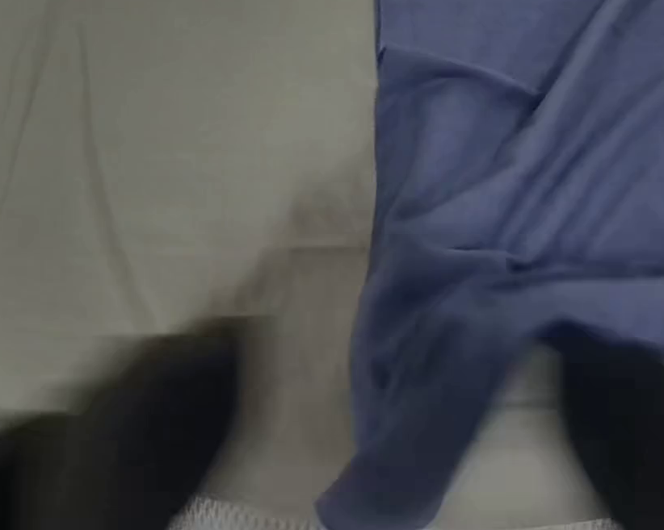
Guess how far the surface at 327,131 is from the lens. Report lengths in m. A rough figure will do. 0.21 m
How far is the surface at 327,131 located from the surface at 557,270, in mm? 122 mm
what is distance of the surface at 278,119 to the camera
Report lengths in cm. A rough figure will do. 22 cm
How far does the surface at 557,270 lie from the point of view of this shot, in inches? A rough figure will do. 7 in
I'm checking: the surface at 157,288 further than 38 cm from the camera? no
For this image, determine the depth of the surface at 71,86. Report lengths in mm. 238 mm
